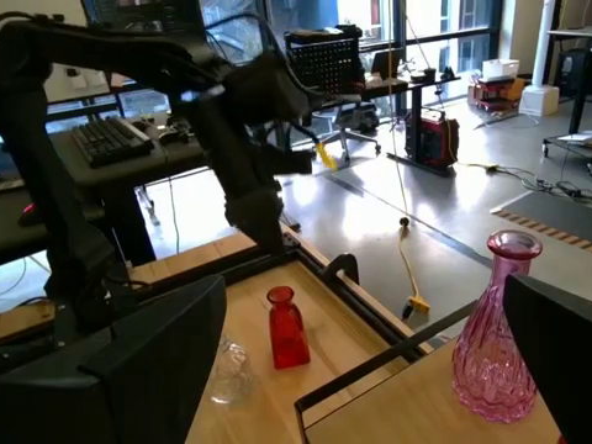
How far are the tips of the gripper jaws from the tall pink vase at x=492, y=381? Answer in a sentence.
The tall pink vase is 24.2 cm away.
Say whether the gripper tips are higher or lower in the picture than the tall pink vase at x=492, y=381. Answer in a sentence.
In the picture, the gripper tips appear higher than the tall pink vase at x=492, y=381.
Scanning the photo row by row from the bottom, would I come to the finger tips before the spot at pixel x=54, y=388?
No.
